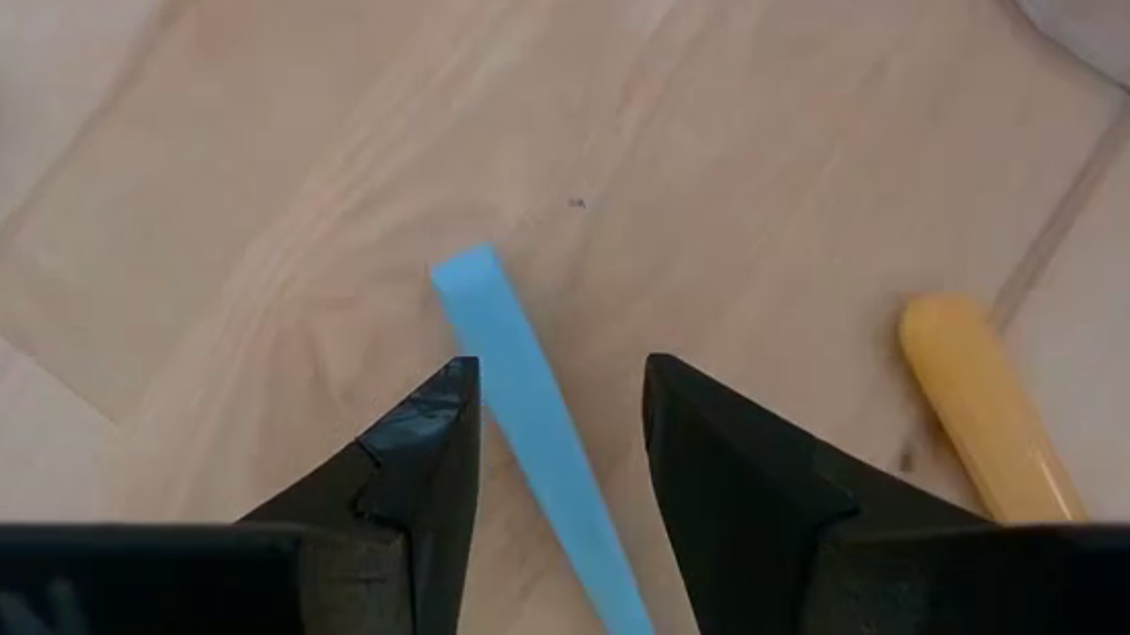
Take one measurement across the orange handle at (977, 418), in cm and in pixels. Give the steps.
Actual size ≈ 2.0 cm
Endpoints: (945, 435), (1029, 393)
Size in pixels = √((1029 − 945)² + (435 − 393)²) = 94 px
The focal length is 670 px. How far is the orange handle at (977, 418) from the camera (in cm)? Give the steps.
Depth = focal length × actual size / size in pixels = 670 × 2.0 / 94 = 14.3 cm
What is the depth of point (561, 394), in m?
0.145
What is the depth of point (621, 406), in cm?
14.6
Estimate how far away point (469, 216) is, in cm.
15.1
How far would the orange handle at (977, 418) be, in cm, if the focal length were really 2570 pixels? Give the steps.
Depth = focal length × actual size / size in pixels = 2570 × 2.0 / 94 = 54.7 cm
